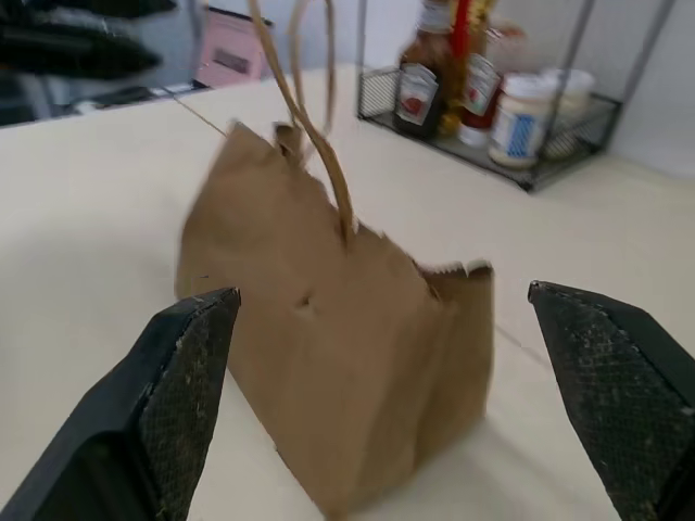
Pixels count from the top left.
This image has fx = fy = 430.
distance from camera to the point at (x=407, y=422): 18 cm.
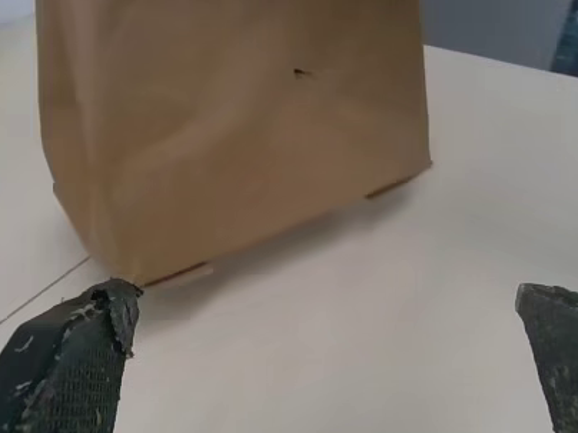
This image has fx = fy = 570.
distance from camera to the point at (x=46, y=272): 33 cm.
